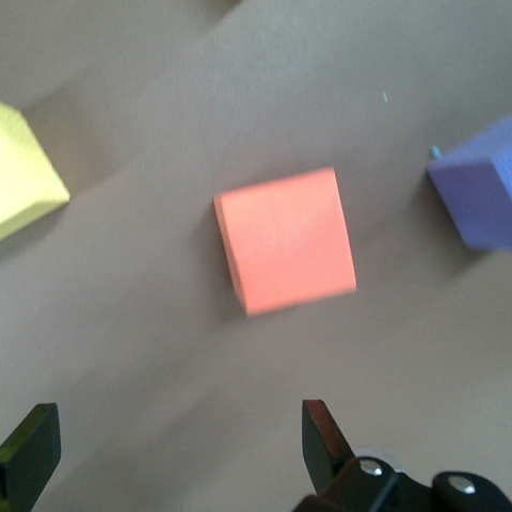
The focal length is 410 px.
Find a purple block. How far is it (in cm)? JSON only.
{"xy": [491, 181], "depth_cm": 21.8}
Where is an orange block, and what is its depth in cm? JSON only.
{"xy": [283, 226], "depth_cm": 20.5}
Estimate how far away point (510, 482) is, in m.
0.302
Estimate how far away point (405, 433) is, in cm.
29.2
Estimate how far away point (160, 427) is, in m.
0.281
